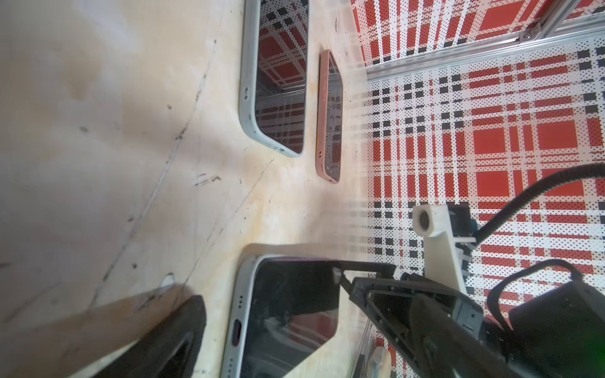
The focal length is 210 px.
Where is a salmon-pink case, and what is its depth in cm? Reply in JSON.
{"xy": [328, 114], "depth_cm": 25.3}
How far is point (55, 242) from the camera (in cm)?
5.8
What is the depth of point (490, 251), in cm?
57.5
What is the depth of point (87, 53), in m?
0.064
